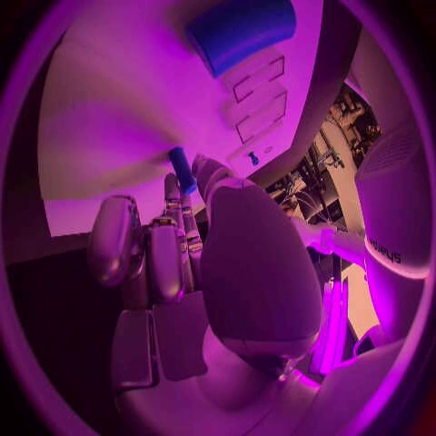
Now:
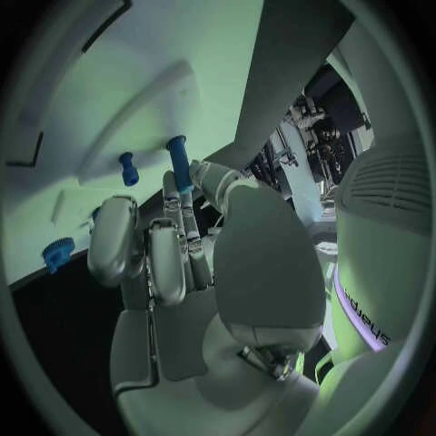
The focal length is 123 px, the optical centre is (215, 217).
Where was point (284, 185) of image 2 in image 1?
[330, 187]
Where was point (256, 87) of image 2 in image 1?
[303, 120]
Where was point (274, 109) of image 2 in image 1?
[313, 126]
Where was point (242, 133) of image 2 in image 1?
[295, 143]
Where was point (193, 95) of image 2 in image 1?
[280, 129]
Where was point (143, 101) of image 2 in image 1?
[267, 132]
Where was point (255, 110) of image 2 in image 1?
[302, 129]
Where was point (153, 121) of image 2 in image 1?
[266, 139]
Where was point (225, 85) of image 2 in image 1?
[291, 124]
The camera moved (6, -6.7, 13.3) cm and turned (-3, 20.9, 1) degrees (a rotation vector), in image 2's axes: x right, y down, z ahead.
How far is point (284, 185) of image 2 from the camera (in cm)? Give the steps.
In image 1: (330, 187)
Lens distortion: too large to triangulate
Estimated depth ~ 135.0 cm
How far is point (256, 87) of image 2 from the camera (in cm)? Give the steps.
In image 1: (303, 120)
Lens distortion: too large to triangulate
Estimated depth ~ 9.4 cm
